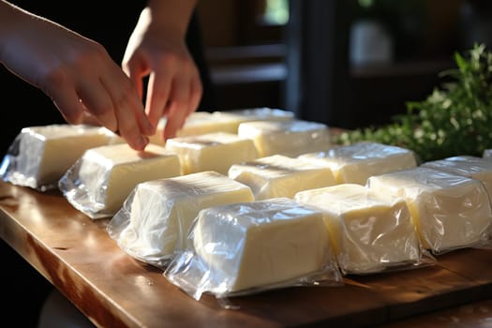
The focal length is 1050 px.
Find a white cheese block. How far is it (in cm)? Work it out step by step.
Location: (170, 213)
Edges: (117, 241), (231, 179)
Size in the image = √((231 - 117)² + (241 - 179)²) = 130 px
Actual size ≈ 9.5 cm
Distance from the camera = focal length × actual size / size in the image = 1050 × 9.5 / 130 = 76.7 cm
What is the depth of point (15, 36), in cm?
79.3
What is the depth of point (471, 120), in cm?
98.9
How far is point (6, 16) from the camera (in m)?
0.796
